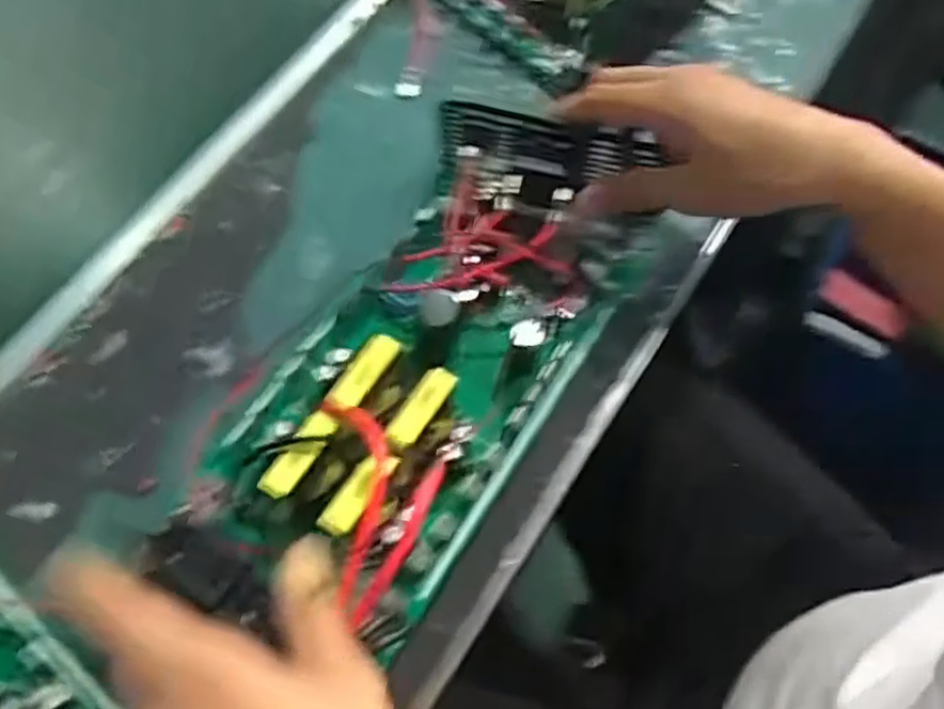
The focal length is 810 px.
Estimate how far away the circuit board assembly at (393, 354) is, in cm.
40.5
